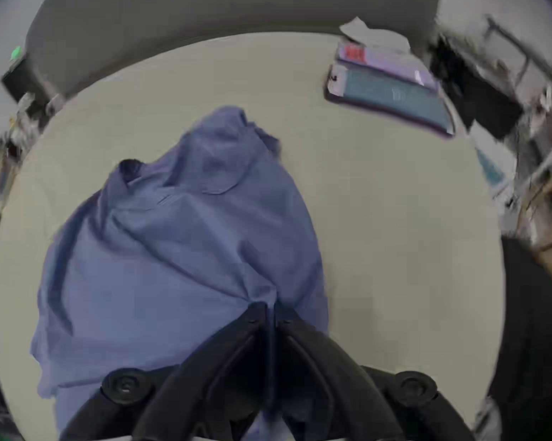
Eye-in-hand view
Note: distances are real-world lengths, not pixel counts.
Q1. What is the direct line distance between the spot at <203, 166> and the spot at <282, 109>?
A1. 9.6 cm.

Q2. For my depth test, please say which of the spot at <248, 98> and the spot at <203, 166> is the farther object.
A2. The spot at <248, 98>.

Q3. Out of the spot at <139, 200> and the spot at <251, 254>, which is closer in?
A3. The spot at <251, 254>.

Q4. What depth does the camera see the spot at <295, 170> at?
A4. 15.2 cm.

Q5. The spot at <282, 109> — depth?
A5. 17.4 cm.

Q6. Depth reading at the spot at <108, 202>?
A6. 14.2 cm.

